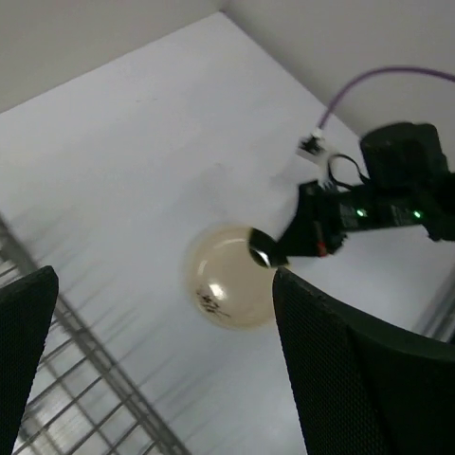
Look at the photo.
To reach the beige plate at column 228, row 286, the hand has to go right.
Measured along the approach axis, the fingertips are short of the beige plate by 207 millimeters.
